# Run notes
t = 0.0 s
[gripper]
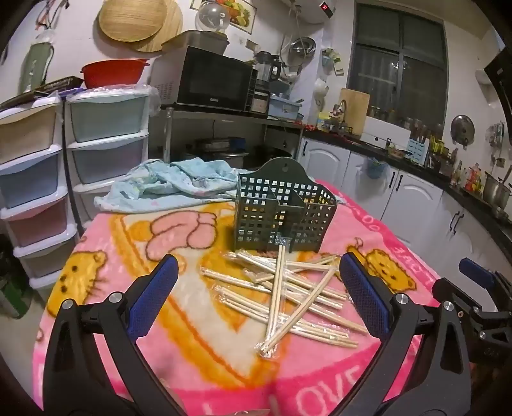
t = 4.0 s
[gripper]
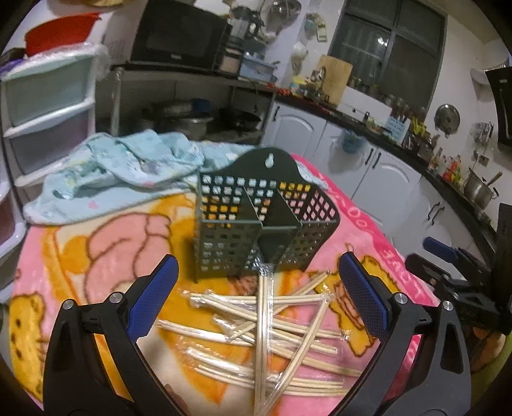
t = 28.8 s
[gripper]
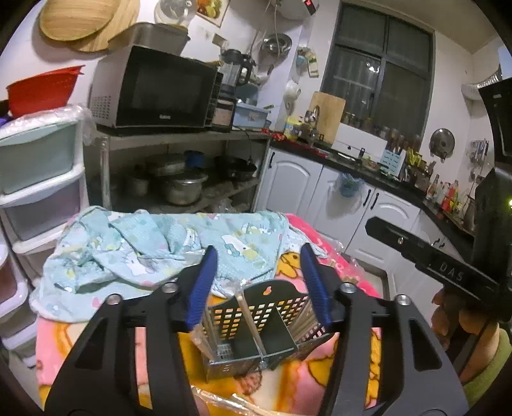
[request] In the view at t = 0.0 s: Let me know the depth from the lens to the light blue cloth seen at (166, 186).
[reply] Roughly 460 mm.
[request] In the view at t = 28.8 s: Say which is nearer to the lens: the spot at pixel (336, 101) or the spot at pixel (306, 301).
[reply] The spot at pixel (306, 301).
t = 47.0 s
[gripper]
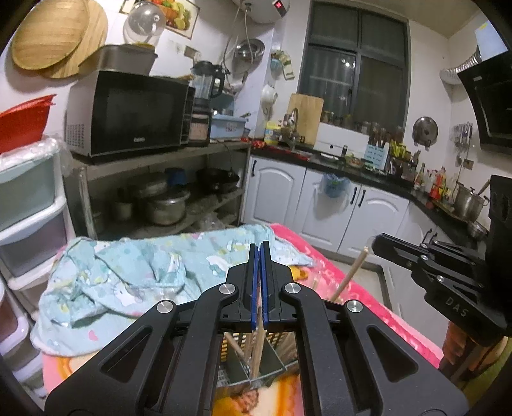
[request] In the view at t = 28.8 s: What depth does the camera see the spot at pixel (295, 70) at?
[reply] Roughly 1504 mm.
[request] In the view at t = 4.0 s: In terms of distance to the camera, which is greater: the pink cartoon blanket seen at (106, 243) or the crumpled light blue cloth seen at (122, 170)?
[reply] The crumpled light blue cloth.
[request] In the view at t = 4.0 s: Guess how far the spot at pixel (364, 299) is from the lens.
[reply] Roughly 76 mm.
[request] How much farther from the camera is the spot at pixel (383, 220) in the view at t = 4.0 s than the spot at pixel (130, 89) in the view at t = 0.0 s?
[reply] 837 mm.
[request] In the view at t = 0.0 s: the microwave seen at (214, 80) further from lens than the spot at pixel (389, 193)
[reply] No.
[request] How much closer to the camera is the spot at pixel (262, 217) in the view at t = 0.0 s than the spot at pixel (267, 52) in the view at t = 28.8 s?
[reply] 998 mm.
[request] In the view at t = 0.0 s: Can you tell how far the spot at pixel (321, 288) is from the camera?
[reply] Roughly 269 mm.
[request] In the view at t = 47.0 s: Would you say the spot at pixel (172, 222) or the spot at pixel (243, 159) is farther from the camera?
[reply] The spot at pixel (243, 159).
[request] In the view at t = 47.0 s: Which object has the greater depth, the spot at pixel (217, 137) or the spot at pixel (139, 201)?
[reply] The spot at pixel (217, 137).
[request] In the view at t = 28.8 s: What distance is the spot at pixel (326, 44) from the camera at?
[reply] Roughly 1401 mm.
